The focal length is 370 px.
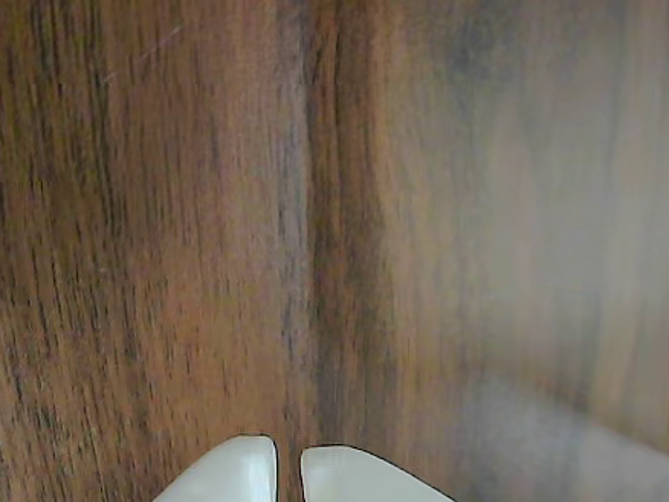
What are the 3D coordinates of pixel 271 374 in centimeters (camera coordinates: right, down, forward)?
(-2.5, 5.1, 15.8)

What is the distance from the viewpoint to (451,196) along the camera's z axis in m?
0.16

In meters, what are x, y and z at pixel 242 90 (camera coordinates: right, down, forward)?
(-0.031, -0.055, 0.135)

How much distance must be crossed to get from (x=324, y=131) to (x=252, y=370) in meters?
0.10

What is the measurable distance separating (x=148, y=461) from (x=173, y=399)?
0.089ft

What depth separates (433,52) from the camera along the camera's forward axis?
0.15m

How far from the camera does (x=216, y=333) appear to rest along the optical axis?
15.0 cm

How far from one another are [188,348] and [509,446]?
0.17 meters

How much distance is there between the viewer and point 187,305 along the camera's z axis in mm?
145

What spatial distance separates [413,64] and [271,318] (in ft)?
0.38

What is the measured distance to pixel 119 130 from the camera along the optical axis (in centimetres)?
13.0

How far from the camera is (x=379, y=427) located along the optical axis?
176mm

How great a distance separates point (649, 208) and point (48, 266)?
10.62 inches

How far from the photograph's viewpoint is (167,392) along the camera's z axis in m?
0.15

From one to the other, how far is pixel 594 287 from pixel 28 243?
0.797ft

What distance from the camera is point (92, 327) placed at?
5.51 inches

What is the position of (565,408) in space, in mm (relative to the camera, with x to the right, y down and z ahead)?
(132, 90, 199)

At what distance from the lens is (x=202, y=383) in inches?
6.01
